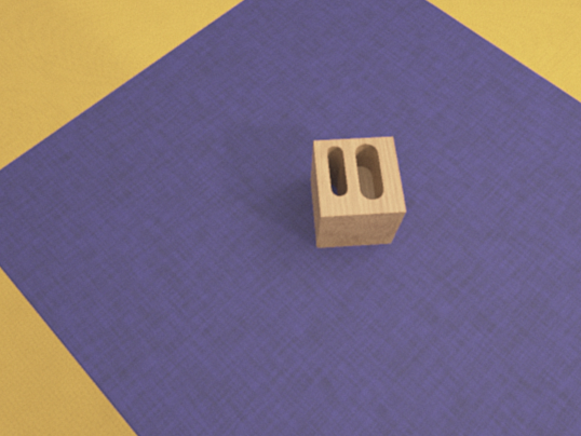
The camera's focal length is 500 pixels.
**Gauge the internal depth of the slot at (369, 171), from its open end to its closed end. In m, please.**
0.036 m

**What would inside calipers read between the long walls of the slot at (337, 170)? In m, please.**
0.013 m

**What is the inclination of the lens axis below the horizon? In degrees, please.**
65 deg

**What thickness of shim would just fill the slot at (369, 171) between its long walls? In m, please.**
0.019 m

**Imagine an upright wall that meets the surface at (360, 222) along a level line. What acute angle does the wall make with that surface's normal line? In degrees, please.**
90 deg

